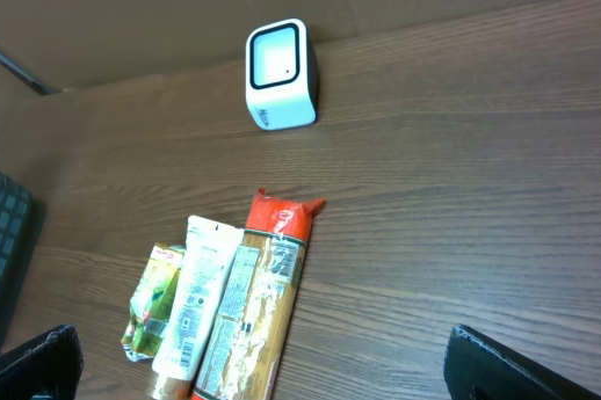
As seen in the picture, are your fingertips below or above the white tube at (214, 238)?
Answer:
below
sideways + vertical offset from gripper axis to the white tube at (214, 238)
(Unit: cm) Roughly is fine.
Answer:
6 centimetres to the left; 16 centimetres down
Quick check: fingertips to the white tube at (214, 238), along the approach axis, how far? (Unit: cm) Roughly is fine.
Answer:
34 centimetres
